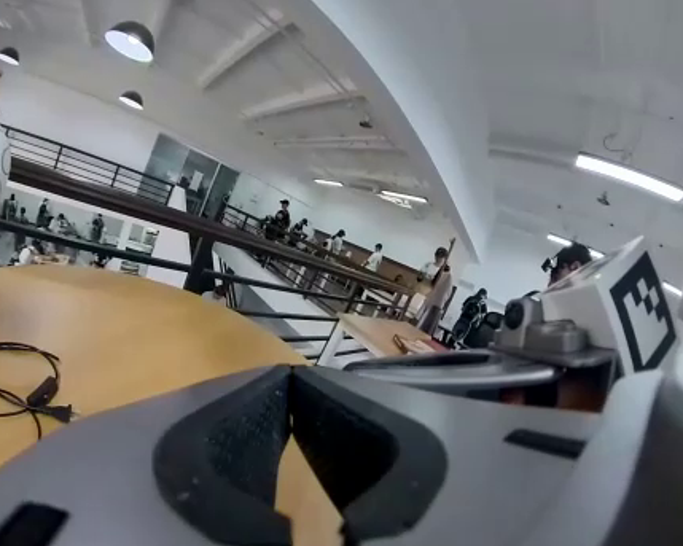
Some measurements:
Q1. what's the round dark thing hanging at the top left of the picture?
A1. a dome-shaped ceiling lamp

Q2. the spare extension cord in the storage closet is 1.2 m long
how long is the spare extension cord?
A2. 1.2 m

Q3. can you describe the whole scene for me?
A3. it's a big indoor space with white walls and a high ceiling, seen from an upper level with dark railings. a gripper fills the bottom of the view next to a wooden surface, and there are several people in the background.

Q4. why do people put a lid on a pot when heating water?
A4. a lid keeps the heat in so the water boils faster.

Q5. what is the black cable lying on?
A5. the black cable is lying on the round wooden table.

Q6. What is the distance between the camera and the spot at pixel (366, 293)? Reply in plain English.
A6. Roughly 3.55 m from the viewpoint.

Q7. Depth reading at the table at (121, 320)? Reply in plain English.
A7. Close to 0.41 m.

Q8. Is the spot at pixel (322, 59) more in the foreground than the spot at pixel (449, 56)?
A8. No.

